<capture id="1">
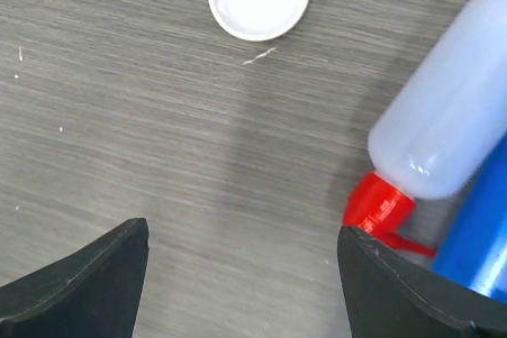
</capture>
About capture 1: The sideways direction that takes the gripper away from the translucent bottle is left.
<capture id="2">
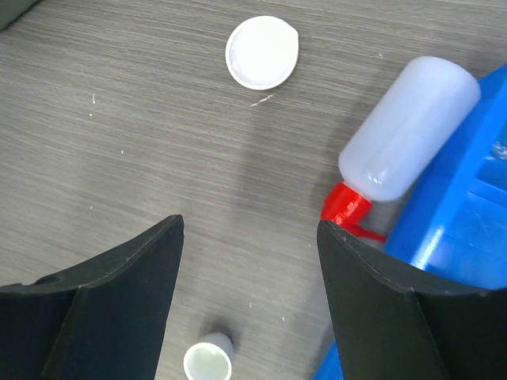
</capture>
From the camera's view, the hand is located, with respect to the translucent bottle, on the left.
